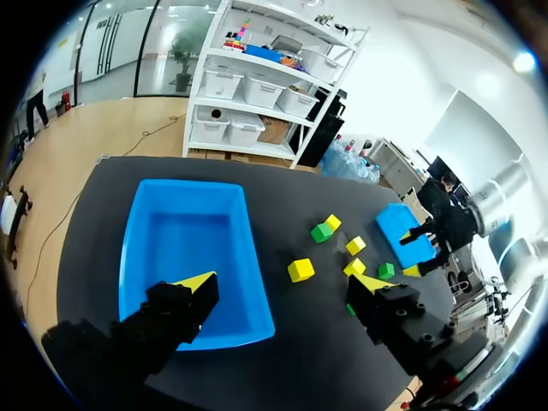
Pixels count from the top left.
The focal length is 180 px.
Query: the spot at (312,76) vs the spot at (399,145), which is further away
Result: the spot at (399,145)
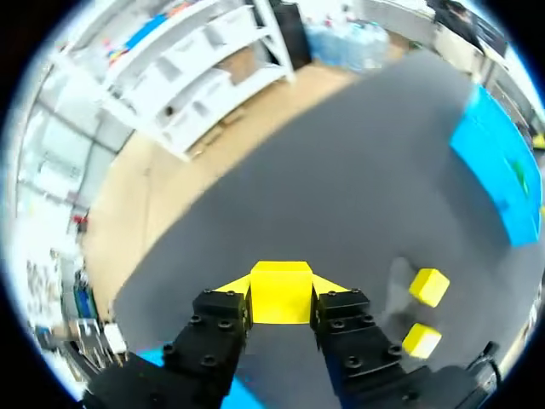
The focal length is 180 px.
Query: the spot at (264,76) vs the spot at (324,204), which is further away
Result: the spot at (264,76)
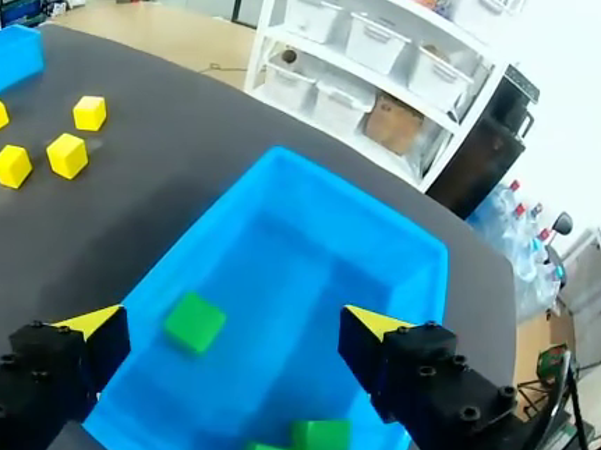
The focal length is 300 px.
Query: the spot at (338,32) vs the spot at (190,290), which is further away
Result: the spot at (338,32)
